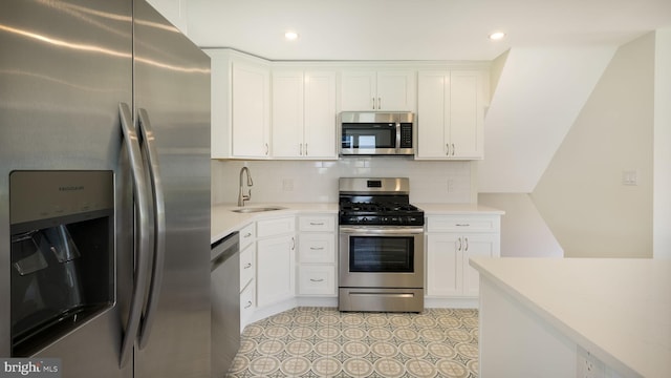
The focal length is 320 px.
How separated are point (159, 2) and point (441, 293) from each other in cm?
292

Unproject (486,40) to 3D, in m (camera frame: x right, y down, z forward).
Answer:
(1.26, -1.24, 2.65)

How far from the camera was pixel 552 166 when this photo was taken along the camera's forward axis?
376 centimetres

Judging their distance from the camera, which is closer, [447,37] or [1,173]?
[1,173]

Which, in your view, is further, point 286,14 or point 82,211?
point 286,14

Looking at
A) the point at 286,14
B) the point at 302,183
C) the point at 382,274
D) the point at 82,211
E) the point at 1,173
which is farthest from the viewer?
the point at 302,183

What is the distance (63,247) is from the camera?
660 mm

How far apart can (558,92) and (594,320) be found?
3.11 meters

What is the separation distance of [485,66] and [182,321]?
333cm

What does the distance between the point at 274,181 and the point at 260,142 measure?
541mm

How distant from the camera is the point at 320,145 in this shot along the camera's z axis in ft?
10.5

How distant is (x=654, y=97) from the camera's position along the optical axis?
8.15 ft

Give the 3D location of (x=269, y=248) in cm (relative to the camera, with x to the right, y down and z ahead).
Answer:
(-55, 50, 269)

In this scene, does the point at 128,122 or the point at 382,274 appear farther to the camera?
the point at 382,274

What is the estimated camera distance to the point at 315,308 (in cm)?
295

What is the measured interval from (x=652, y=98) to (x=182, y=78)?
3.35m

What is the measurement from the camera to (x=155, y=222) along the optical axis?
800mm

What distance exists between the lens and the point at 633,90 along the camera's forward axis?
2668 mm

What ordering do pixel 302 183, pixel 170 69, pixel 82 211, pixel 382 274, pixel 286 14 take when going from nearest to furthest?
1. pixel 82 211
2. pixel 170 69
3. pixel 286 14
4. pixel 382 274
5. pixel 302 183

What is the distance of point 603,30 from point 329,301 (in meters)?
3.17

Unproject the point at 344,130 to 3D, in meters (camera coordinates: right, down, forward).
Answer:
(0.09, -0.56, 3.08)

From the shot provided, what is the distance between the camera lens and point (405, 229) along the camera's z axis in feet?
9.22

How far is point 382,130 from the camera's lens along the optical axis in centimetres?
308
